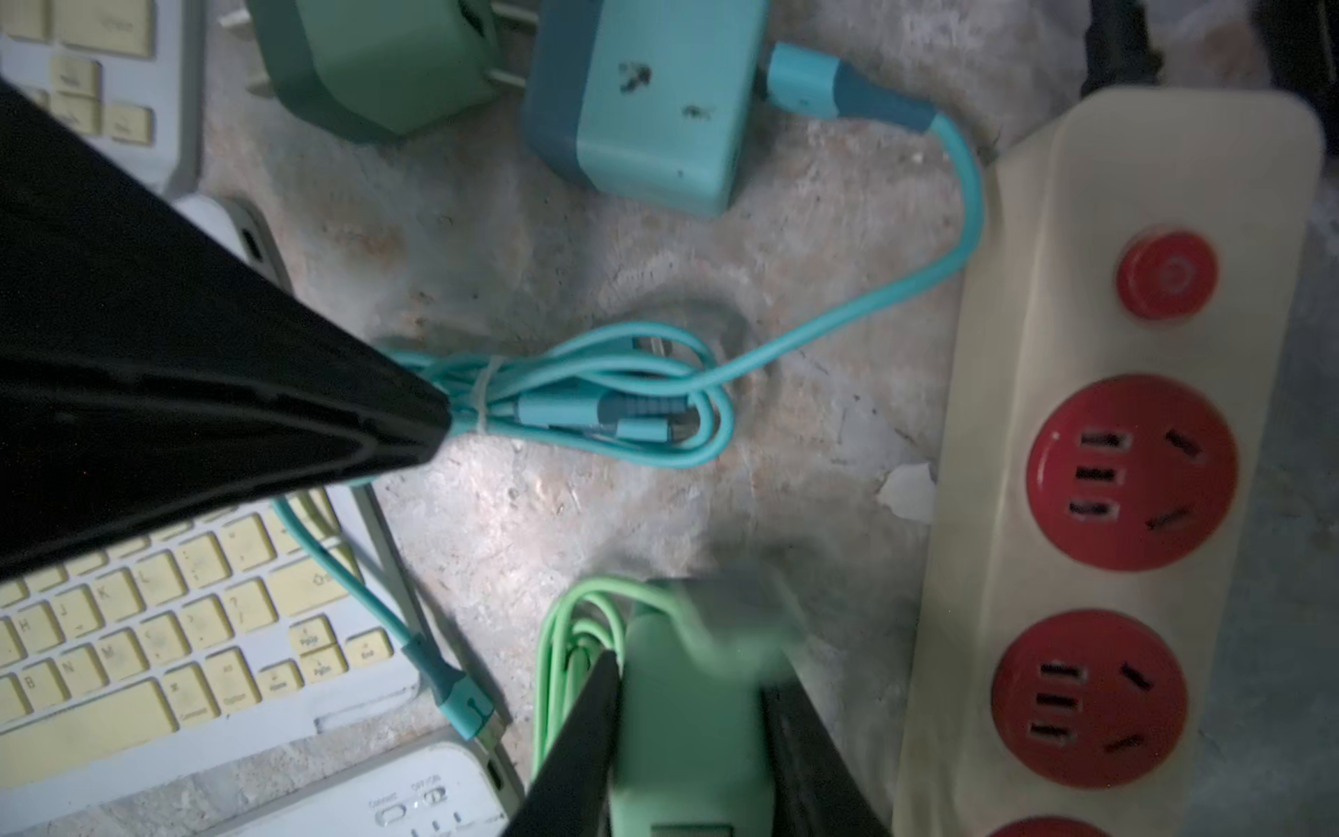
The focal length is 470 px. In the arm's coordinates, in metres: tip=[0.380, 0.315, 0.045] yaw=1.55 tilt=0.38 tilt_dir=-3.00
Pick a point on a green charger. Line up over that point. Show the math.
Green charger: at (689, 740)
Spot straight below the gripper: (684, 681)
Error right in the image ≈ 0.002 m
Error up in the image ≈ 0.004 m
Image right, in the arm's axes = (cos(yaw), sin(yaw)) = (cos(1.55), sin(1.55)) = (0.021, 1.000)
Image up, in the arm's axes = (-sin(yaw), cos(yaw)) = (-1.000, 0.021)
Move = error right · image right + error up · image up = 0.002 · (0.021, 1.000) + 0.004 · (-1.000, 0.021) = (-0.004, 0.002) m
Target = tip + move = (0.380, 0.315) + (-0.004, 0.002) = (0.376, 0.317) m
Distance to move = √((-0.004)² + 0.002²) = 0.004 m
Lined up already (within 0.02 m)? 0.004 < 0.02, so yes
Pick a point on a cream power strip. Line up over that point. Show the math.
Cream power strip: at (1130, 182)
Spot straight below the gripper: (684, 681)
Error right in the image ≈ 0.082 m
Error up in the image ≈ 0.092 m
Image right, in the arm's axes = (cos(yaw), sin(yaw)) = (cos(1.55), sin(1.55)) = (0.021, 1.000)
Image up, in the arm's axes = (-sin(yaw), cos(yaw)) = (-1.000, 0.021)
Move = error right · image right + error up · image up = 0.082 · (0.021, 1.000) + 0.092 · (-1.000, 0.021) = (-0.090, 0.084) m
Target = tip + move = (0.380, 0.315) + (-0.090, 0.084) = (0.290, 0.399) m
Distance to move = √((-0.090)² + 0.084²) = 0.123 m
Lined up already (within 0.02 m)? 0.123 ≥ 0.02, so no
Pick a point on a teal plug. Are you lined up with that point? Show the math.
Teal plug: at (462, 706)
Spot straight below the gripper: (684, 681)
Error right in the image ≈ -0.067 m
Error up in the image ≈ -0.034 m
Image right, in the arm's axes = (cos(yaw), sin(yaw)) = (cos(1.55), sin(1.55)) = (0.021, 1.000)
Image up, in the arm's axes = (-sin(yaw), cos(yaw)) = (-1.000, 0.021)
Move = error right · image right + error up · image up = -0.067 · (0.021, 1.000) + (-0.034) · (-1.000, 0.021) = (0.033, -0.068) m
Target = tip + move = (0.380, 0.315) + (0.033, -0.068) = (0.413, 0.247) m
Distance to move = √(0.033² + (-0.068)²) = 0.076 m
Lined up (within 0.02 m)? 0.076 ≥ 0.02, so no
